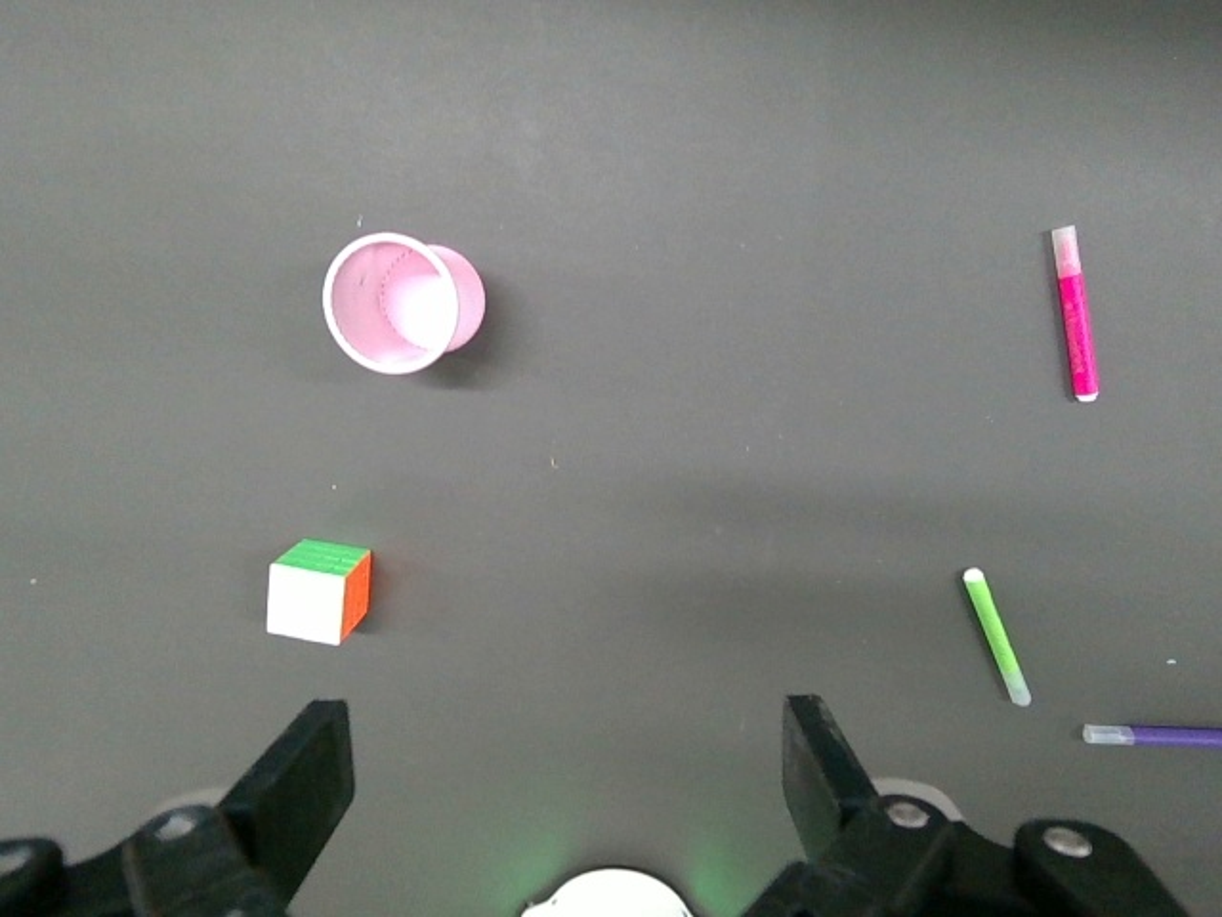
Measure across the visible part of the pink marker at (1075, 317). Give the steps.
Actual span ≈ 13.0 cm
Edge pixels: (1064, 228), (1087, 401)
Span in pixels = sqrt((1087 - 1064)^2 + (401 - 228)^2) = 175 px
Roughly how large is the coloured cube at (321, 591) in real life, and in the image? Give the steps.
Actual span ≈ 7.9 cm
Edge pixels: (269, 584), (368, 598)
Span in pixels = sqrt((368 - 269)^2 + (598 - 584)^2) = 100 px
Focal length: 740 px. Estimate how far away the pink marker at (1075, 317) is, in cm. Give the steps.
Distance = focal length * actual span / span in pixels = 740 * 13.0 / 175 = 55.0 cm
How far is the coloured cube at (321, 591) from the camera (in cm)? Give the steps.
Distance = focal length * actual span / span in pixels = 740 * 7.9 / 100 = 58.5 cm
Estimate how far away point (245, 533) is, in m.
0.64
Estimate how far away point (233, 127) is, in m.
0.56
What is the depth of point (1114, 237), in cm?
53.8
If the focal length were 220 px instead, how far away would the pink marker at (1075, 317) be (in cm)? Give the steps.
Distance = focal length * actual span / span in pixels = 220 * 13.0 / 175 = 16.3 cm
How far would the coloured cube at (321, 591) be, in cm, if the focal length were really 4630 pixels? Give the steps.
Distance = focal length * actual span / span in pixels = 4630 * 7.9 / 100 = 365.8 cm
